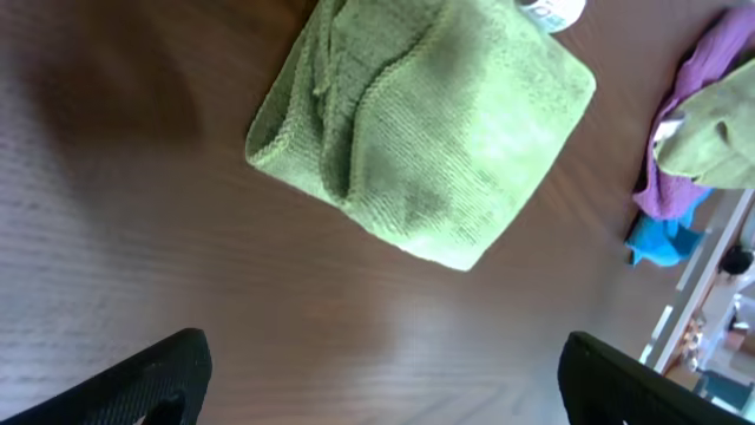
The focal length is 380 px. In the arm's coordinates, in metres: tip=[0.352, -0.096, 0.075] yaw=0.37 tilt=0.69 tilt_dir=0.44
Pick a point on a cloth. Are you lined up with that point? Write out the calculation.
Cloth: at (420, 112)
Going straight down, the gripper lands at: (243, 227)
Error right in the image ≈ 0.061 m
Error up in the image ≈ 0.045 m
Image right, in the arm's axes = (cos(yaw), sin(yaw)) = (cos(0.37), sin(0.37)) = (0.932, 0.362)
Image up, in the arm's axes = (-sin(yaw), cos(yaw)) = (-0.362, 0.932)
Move = error right × image right + error up × image up = 0.061 × (0.932, 0.362) + 0.045 × (-0.362, 0.932) = (0.041, 0.064) m
New position = tip + move = (0.352, -0.096) + (0.041, 0.064) = (0.393, -0.032) m
Distance to move = √(0.041² + 0.064²) = 0.076 m
Lined up (within 0.02 m)? 0.076 ≥ 0.02, so no
